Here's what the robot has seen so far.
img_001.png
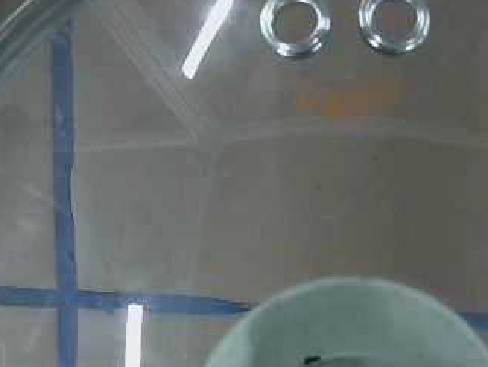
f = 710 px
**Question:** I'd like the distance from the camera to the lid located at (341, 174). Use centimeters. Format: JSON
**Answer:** {"result_cm": 34.3}

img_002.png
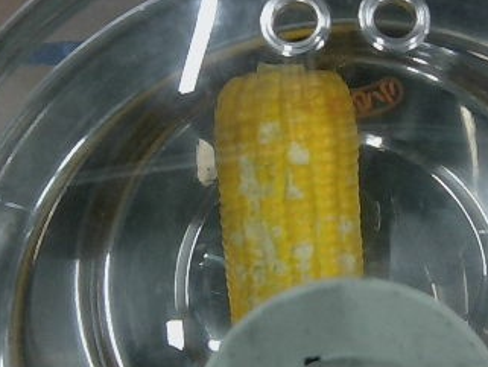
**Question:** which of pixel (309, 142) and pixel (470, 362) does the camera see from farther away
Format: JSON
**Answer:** {"result": "pixel (309, 142)"}

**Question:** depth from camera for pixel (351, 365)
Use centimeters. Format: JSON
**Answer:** {"result_cm": 14.8}

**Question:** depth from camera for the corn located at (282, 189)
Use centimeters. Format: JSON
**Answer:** {"result_cm": 22.4}

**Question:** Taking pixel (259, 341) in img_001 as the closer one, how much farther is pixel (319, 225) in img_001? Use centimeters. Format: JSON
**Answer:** {"result_cm": 19.2}

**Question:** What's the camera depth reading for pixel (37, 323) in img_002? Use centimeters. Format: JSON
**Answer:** {"result_cm": 23.1}

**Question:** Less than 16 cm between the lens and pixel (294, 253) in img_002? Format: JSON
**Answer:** {"result": false}

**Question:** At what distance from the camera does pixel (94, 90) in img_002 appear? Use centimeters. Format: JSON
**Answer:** {"result_cm": 20.6}

